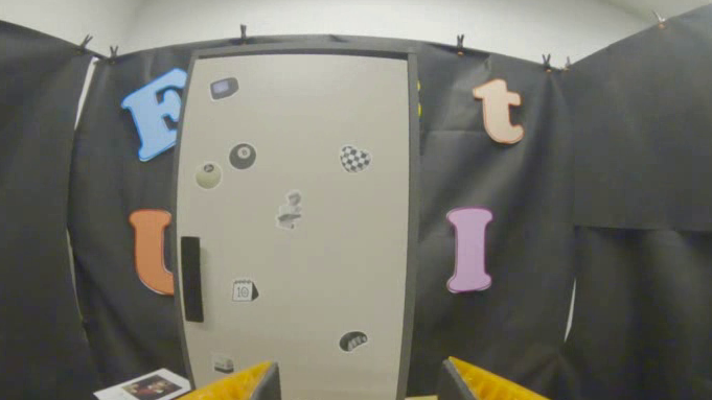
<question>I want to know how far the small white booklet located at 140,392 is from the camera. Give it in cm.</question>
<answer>57.9 cm</answer>
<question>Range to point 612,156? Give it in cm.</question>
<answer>90.7 cm</answer>
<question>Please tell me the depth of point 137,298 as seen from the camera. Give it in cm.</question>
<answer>89.6 cm</answer>
